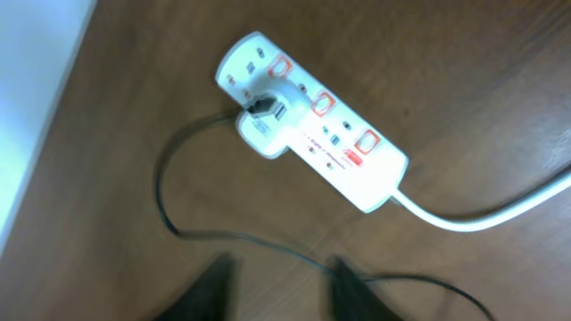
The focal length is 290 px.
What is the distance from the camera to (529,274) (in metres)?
0.268

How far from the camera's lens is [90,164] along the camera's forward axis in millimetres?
420

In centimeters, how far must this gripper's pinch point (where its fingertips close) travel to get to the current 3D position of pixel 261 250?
27.0

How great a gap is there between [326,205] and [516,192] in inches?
6.82

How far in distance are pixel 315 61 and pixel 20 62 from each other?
34.4 centimetres

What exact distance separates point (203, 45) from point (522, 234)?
1.227 ft

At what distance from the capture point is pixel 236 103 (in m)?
0.328

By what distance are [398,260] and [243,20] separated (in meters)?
0.303

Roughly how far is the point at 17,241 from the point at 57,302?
13.1 cm

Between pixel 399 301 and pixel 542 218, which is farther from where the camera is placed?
pixel 399 301

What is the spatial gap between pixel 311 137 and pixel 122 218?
0.314 metres

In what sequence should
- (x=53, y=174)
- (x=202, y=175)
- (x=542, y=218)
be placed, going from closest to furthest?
(x=542, y=218), (x=202, y=175), (x=53, y=174)

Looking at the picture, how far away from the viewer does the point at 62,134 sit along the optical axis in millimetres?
426

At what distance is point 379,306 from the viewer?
0.202ft

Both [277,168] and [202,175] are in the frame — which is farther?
[202,175]

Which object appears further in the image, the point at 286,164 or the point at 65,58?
the point at 65,58

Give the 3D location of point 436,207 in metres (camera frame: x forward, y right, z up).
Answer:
(0.281, 0.150, -0.047)

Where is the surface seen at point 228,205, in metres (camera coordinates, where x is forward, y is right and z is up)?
(0.356, -0.067, -0.056)

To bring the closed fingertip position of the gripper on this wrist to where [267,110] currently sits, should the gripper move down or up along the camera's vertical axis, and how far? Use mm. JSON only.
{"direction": "up", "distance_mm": 78}

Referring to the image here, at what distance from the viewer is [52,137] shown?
17.12 inches

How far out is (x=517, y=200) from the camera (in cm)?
25.9

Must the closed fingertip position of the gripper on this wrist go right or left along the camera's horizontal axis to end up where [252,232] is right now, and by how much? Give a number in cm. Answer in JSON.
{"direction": "left", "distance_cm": 3.6}

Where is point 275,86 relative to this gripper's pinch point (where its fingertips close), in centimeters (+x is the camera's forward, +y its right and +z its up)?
(15.7, -0.7, 9.8)

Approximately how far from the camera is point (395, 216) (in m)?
0.296

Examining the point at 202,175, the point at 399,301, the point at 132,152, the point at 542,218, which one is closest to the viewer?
the point at 542,218

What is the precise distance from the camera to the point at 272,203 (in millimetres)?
337

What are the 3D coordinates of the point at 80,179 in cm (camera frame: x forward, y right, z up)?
(43.2, -30.4, -3.0)
